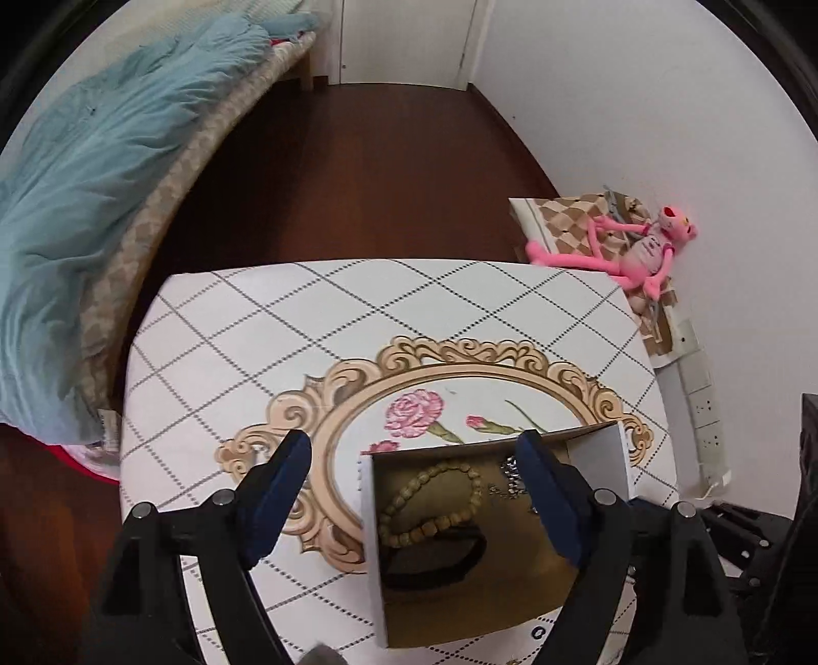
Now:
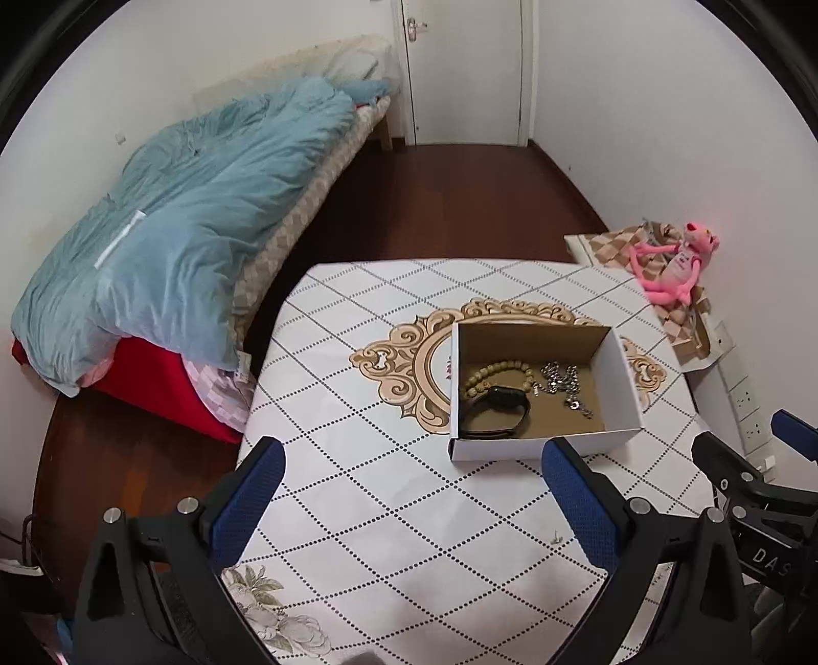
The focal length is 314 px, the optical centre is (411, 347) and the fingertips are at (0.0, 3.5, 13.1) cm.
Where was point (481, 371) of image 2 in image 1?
[410, 485]
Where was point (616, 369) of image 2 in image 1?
[614, 471]
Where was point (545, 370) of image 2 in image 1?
[504, 467]
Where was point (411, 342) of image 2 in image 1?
[301, 427]
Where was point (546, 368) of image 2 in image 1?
[506, 463]
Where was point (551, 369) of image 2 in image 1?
[513, 465]
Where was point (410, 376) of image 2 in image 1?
[305, 488]
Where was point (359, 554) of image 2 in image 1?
out of view
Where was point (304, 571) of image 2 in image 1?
out of view
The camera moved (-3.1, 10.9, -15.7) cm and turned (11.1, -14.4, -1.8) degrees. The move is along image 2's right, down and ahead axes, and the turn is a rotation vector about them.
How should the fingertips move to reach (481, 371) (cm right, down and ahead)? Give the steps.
Match in image 1: (410, 485)
Lens distortion: small
Corrected for the turn = (410, 485) rotated by (-11.1, 14.4, 1.8) degrees = (489, 573)
Parallax in y = 573 - 371 = 202 px
Pixels from centre = 573 - 347 = 226 px
Depth = (focal length * move down - pixels from centre * move ahead) / parallax = (314 * 10.9 - 226 * (-15.7)) / 202 = (3422.6 - (-3548.2)) / 202 = 6970.8 / 202 = 34.5 cm
Right of the camera = (x - centre x) * depth / focal length = (481 - 411) * 34.5 / 314 = 7.7 cm
Down from the camera = (y - centre y) * depth / focal length = (371 - 347) * 34.5 / 314 = 2.6 cm
Offset = (right, down, depth) - fingertips = (7.7, 2.6, 34.5) - (0.0, 3.5, 13.1) = (7.7, -0.9, 21.4) cm
Between the fingers? no
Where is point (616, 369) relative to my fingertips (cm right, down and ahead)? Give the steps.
Match in image 1: (614, 471)
Lens distortion: too large to triangulate
Estimated depth ~ 27.4 cm
Right of the camera ~ 21.2 cm
Down from the camera ~ 2.3 cm
Offset = (right, down, depth) - fingertips = (21.2, 2.3, 27.4) - (0.0, 3.5, 13.1) = (21.2, -1.2, 14.3) cm
Between the fingers? no
